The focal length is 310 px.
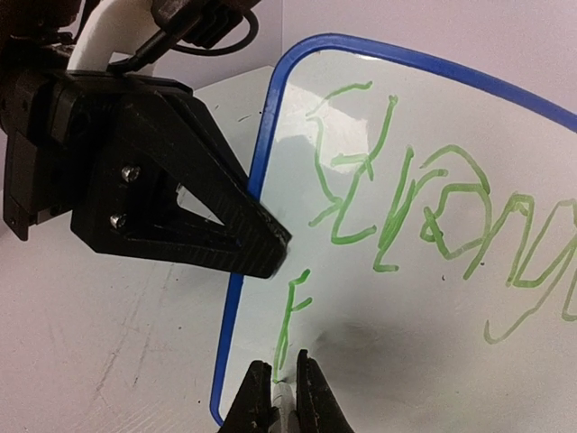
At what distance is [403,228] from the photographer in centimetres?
10.0

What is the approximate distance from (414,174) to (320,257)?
4.4cm

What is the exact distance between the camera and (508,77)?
0.329m

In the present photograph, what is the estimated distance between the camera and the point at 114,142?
9.6 centimetres

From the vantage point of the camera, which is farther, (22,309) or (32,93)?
(22,309)

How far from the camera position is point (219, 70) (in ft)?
1.802

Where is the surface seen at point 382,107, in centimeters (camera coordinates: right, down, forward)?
(3.3, -3.6, 9.3)

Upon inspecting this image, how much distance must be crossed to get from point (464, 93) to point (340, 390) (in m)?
0.128

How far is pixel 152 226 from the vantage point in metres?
0.119

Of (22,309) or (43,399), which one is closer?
(43,399)

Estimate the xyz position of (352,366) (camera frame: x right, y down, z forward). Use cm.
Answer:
(3.0, 6.3, 11.9)

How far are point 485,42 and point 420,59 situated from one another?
397 millimetres

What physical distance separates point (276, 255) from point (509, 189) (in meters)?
0.086

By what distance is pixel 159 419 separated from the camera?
0.579ft

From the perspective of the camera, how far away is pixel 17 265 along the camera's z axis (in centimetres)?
25.3

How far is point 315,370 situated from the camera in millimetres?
83

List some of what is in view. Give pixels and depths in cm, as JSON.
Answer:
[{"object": "whiteboard", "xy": [469, 361], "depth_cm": 10.0}]

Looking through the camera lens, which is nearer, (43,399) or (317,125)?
(317,125)
